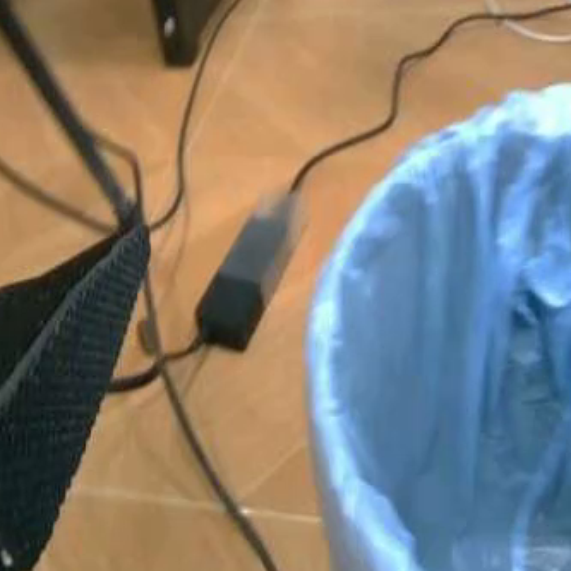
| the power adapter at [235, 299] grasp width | 5.8 centimeters |
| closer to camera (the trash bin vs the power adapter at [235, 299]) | The trash bin |
